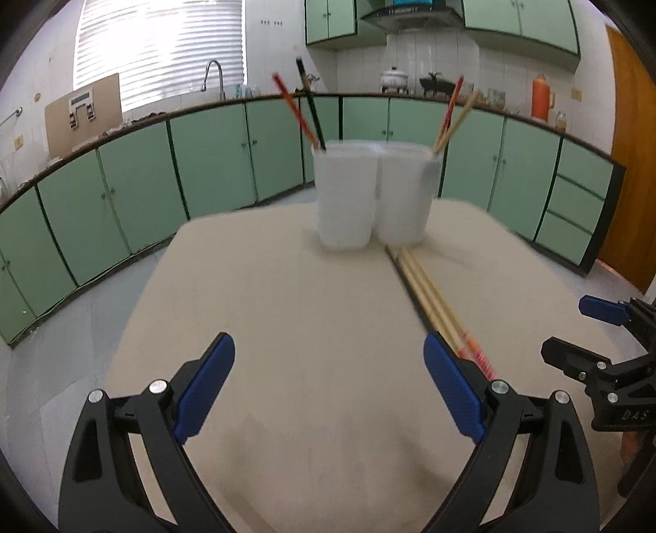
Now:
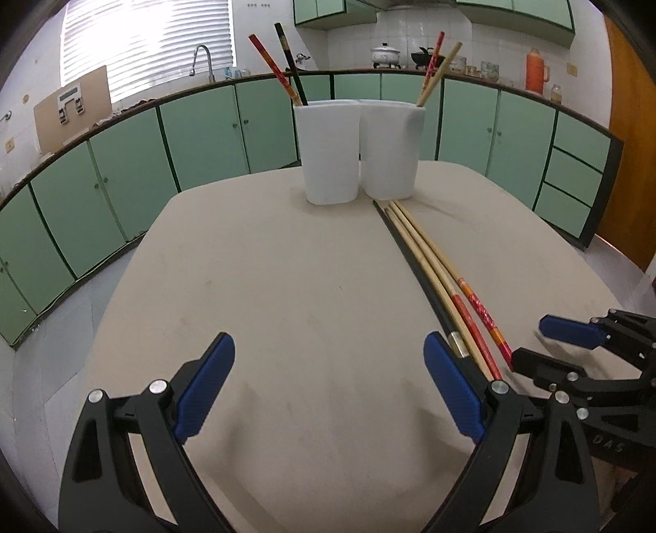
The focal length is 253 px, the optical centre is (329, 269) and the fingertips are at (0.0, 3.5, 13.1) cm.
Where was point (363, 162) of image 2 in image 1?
[376, 209]
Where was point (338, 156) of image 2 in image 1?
[353, 203]
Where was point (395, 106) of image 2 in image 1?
[411, 157]
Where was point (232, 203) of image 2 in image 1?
[246, 241]
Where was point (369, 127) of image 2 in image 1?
[384, 175]
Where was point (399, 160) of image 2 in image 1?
[411, 208]
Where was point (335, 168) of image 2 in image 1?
[350, 215]
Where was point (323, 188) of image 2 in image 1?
[337, 234]
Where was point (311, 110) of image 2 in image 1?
[331, 160]
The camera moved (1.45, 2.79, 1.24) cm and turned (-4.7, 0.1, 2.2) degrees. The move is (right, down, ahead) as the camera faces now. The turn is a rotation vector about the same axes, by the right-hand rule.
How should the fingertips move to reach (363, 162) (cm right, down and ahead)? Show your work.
Match in image 1: (376, 209)
Lens distortion: too large to triangulate
Estimated depth ≈ 28.5 cm
Right of the camera ≈ 4.0 cm
Down from the camera ≈ -12.9 cm
Offset = (right, down, depth) - fingertips = (4.0, -12.9, 28.5) - (0.0, 3.5, 13.1) = (4.0, -16.4, 15.4) cm
Between the fingers? no
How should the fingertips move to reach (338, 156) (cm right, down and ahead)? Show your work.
Match in image 1: (353, 203)
Lens distortion: too large to triangulate
Estimated depth ≈ 26.1 cm
Right of the camera ≈ 0.9 cm
Down from the camera ≈ -12.6 cm
Offset = (right, down, depth) - fingertips = (0.9, -12.6, 26.1) - (0.0, 3.5, 13.1) = (0.9, -16.1, 13.0) cm
Between the fingers? no
